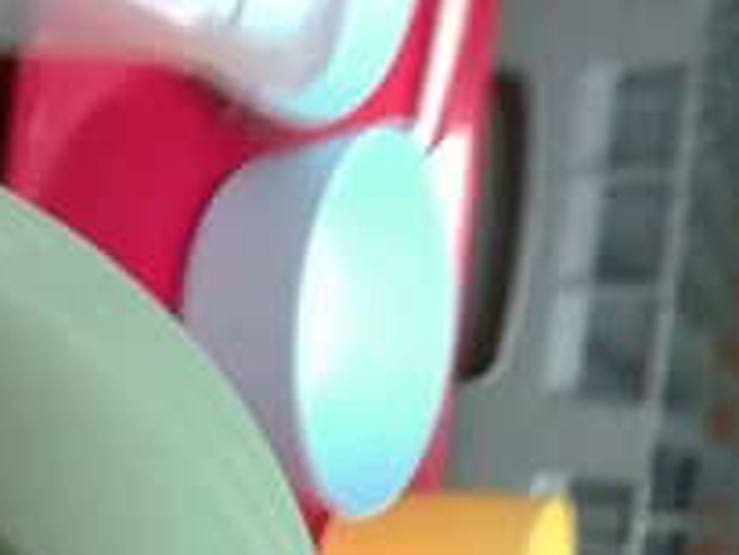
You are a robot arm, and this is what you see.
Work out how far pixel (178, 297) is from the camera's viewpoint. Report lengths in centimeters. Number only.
33.3

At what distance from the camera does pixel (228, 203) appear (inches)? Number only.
13.1

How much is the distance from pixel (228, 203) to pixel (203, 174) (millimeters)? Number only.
16

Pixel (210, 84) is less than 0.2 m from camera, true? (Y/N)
N

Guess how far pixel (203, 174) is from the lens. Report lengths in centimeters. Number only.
34.3

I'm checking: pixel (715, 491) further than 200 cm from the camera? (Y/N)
N

